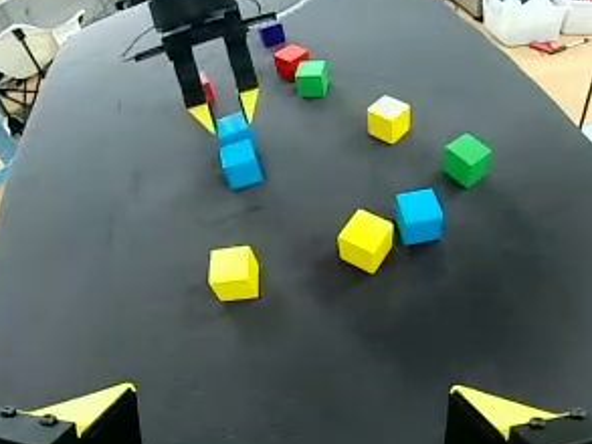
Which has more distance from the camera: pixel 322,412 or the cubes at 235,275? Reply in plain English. Of the pair the cubes at 235,275 and pixel 322,412, the one farther out is the cubes at 235,275.
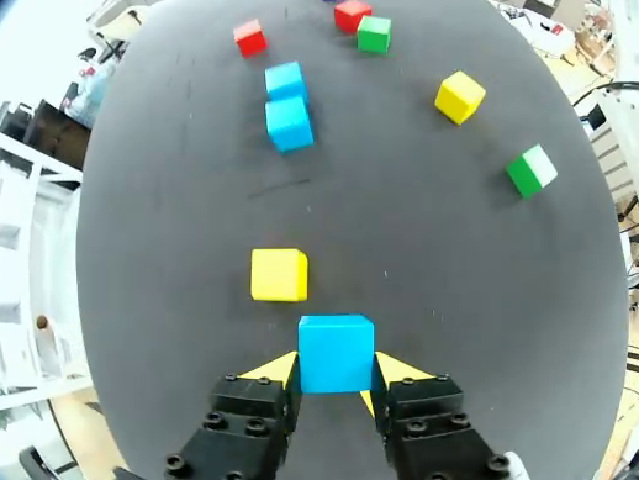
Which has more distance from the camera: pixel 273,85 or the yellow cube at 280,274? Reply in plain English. Of the pair the yellow cube at 280,274 and pixel 273,85, the one farther out is pixel 273,85.
